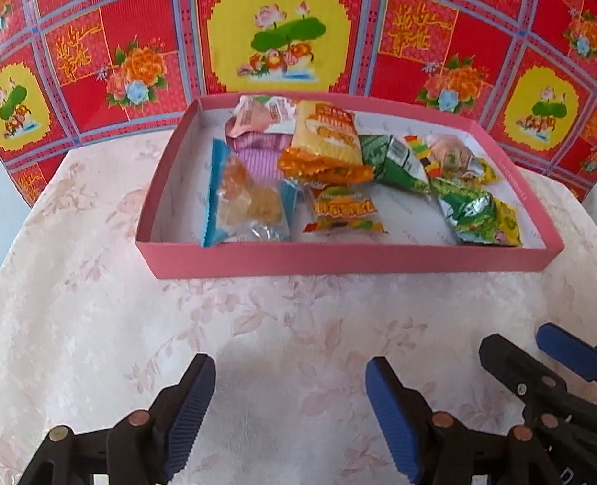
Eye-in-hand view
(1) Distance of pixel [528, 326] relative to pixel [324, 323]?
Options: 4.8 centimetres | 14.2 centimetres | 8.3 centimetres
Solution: 14.2 centimetres
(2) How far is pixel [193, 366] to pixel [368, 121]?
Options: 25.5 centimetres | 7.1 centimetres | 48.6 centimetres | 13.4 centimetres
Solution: 25.5 centimetres
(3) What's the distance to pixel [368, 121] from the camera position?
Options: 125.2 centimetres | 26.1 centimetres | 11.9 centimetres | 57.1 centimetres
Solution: 26.1 centimetres
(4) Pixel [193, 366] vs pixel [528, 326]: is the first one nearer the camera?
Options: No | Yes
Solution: Yes
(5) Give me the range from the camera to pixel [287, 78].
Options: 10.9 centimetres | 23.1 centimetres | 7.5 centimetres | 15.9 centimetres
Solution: 23.1 centimetres
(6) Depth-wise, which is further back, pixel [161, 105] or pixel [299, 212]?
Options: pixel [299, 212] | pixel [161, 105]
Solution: pixel [161, 105]
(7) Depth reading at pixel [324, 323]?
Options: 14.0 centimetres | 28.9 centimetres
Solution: 14.0 centimetres
